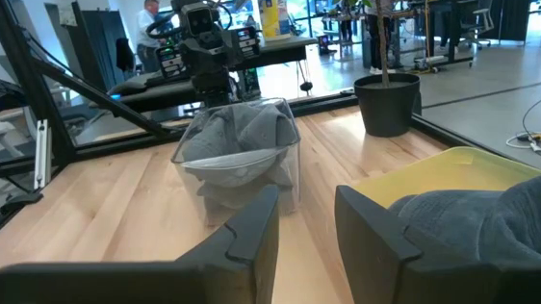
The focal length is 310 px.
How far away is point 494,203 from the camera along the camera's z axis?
0.249m

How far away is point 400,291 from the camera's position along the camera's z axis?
0.060 meters

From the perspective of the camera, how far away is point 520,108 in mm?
2724

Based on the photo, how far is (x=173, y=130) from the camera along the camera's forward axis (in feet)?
2.501

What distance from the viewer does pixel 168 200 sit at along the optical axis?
496 millimetres

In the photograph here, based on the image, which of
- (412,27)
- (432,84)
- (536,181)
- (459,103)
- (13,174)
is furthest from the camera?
(412,27)

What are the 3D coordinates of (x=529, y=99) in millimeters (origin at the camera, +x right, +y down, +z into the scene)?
(2502, -505, 2875)

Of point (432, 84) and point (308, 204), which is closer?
point (308, 204)

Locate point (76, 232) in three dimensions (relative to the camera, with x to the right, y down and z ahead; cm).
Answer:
(-27.7, 11.5, 45.5)

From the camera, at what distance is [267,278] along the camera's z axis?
0.242ft

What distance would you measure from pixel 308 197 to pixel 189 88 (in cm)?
70.0

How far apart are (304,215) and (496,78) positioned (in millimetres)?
4233

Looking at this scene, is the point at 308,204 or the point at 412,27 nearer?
the point at 308,204

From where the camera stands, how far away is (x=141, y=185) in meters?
0.563

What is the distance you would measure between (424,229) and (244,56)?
0.435 m

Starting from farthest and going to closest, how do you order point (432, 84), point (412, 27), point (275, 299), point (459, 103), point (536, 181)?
1. point (412, 27)
2. point (432, 84)
3. point (459, 103)
4. point (275, 299)
5. point (536, 181)

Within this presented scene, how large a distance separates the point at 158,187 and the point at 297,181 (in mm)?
270

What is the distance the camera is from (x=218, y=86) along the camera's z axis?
2.291ft

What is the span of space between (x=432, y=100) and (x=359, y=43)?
215.9cm

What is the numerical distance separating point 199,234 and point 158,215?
0.094 m

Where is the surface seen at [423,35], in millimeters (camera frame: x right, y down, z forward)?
(2301, -1763, 4553)

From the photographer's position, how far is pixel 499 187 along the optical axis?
314mm
